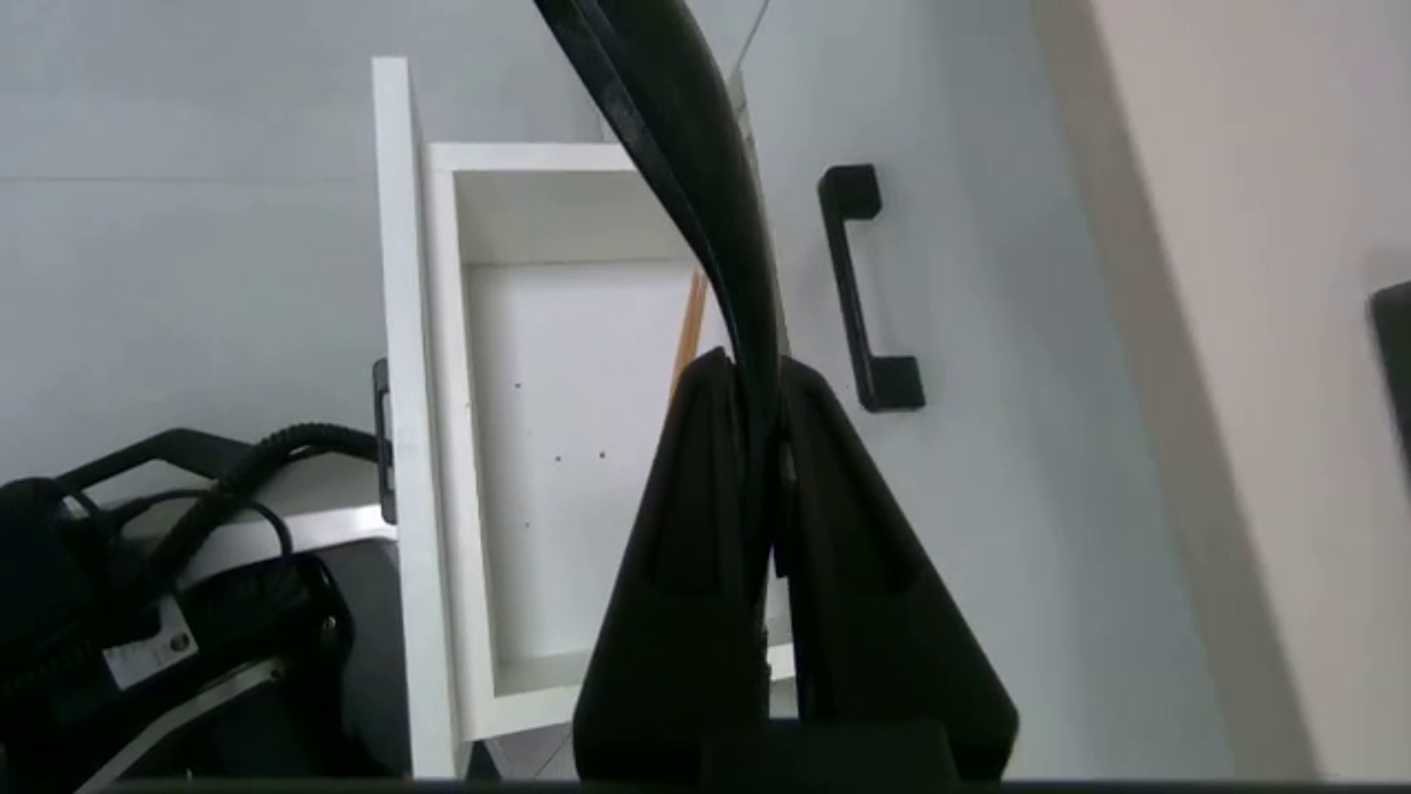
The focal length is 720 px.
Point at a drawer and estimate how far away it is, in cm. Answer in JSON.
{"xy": [536, 254], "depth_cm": 53.6}
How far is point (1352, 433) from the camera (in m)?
0.16
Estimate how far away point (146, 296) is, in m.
0.81
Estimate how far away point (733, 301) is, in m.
0.11
